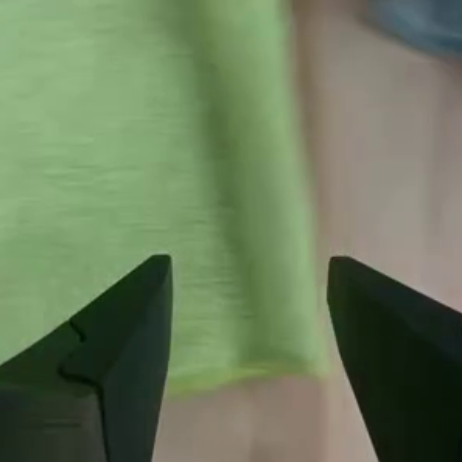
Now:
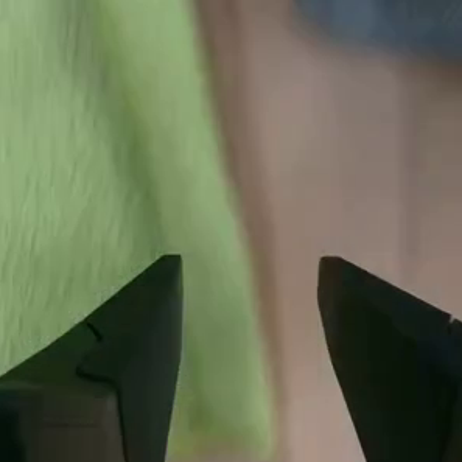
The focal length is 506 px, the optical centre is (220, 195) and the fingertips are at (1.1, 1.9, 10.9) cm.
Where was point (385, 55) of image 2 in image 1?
[429, 56]
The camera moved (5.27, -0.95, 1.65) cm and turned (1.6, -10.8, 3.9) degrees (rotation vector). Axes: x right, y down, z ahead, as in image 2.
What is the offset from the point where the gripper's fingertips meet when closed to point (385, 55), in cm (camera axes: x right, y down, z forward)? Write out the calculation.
In image 1: (429, 56)
Lens distortion: small
With the camera's turn undone = (429, 56) rotated by (-1.6, 10.8, -3.9) degrees = (538, 39)
Shift in x = 538 - 385 = 153 px
Pixels from centre = 538 - 220 = 318 px
Depth = (focal length × move right - pixels from centre × move ahead) / shift = (506 × 5.27 - 318 × 1.65) / 153 = (2666.62 - 524.7) / 153 = 2141.92 / 153 = 14.0 cm
Right of the camera = (x - centre x) × depth / focal length = (385 - 220) × 14.0 / 506 = 4.6 cm
Down from the camera = (y - centre y) × depth / focal length = (55 - 195) × 14.0 / 506 = -3.9 cm
Offset = (right, down, depth) - fingertips = (4.6, -3.9, 14.0) - (1.1, 1.9, 10.9) = (3.5, -5.8, 3.1) cm
Would closing now pinch that exact spot? no
